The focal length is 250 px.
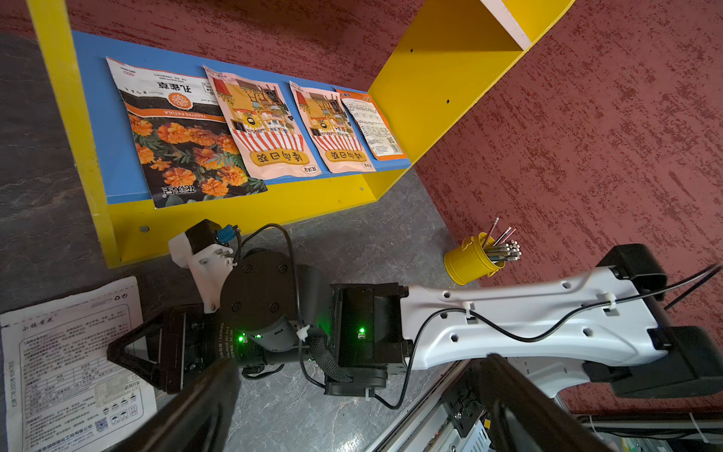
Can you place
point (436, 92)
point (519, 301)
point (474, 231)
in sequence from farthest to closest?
point (474, 231)
point (436, 92)
point (519, 301)

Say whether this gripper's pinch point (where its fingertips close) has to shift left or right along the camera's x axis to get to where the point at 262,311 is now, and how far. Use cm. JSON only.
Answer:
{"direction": "left", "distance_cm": 6.4}

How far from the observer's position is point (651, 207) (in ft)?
1.75

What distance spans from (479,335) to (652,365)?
0.11 metres

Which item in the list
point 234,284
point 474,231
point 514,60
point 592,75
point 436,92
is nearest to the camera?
point 234,284

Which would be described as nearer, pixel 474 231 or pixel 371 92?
pixel 371 92

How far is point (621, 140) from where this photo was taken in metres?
0.55

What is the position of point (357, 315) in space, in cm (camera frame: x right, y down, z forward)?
(-0.2, 7.9, 23.4)

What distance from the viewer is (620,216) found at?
567 mm

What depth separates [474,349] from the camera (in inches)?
7.89

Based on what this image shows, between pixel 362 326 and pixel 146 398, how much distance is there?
0.820 ft

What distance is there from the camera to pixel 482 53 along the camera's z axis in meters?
0.42

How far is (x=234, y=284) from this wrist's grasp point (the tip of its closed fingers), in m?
0.13

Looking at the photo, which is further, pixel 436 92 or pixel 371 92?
pixel 371 92

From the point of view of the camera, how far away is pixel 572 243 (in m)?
0.63

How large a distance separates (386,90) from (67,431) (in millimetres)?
654

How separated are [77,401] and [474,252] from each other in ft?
2.23

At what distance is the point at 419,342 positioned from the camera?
0.21m

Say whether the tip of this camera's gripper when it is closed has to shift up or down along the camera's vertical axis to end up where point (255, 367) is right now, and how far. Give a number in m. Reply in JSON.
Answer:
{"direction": "down", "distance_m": 0.069}

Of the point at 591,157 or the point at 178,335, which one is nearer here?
the point at 178,335

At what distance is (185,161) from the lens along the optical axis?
0.877ft

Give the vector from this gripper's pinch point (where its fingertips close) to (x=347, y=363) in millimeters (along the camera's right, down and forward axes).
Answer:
(-10, 59, 118)

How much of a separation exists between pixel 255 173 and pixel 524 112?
704mm

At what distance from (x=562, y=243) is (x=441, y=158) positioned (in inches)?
15.96

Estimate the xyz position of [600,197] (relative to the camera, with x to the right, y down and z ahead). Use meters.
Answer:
(0.559, -0.058, 0.587)

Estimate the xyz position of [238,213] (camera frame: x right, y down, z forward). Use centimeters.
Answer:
(-20.0, -1.8, 42.2)

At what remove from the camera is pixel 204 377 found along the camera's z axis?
0.08 metres
